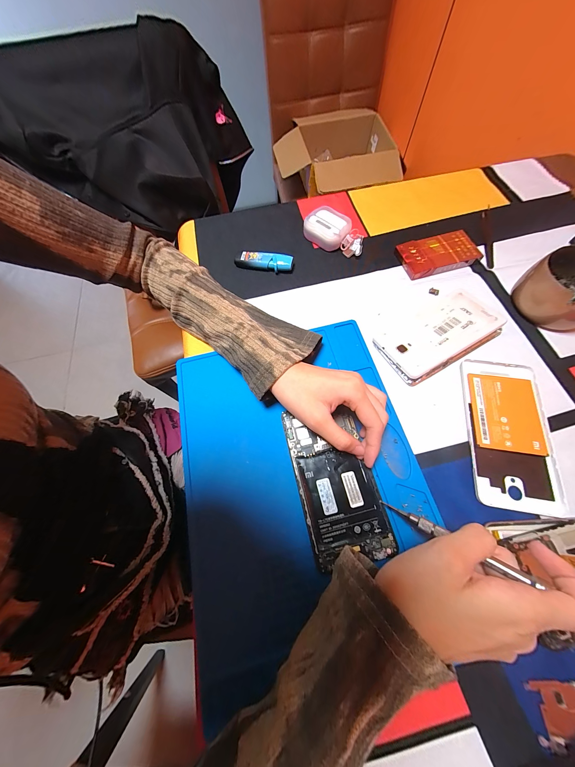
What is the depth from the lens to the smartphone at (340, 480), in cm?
23.3
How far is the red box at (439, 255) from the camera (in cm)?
33.9
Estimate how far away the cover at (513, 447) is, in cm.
24.8
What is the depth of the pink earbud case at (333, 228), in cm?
35.6
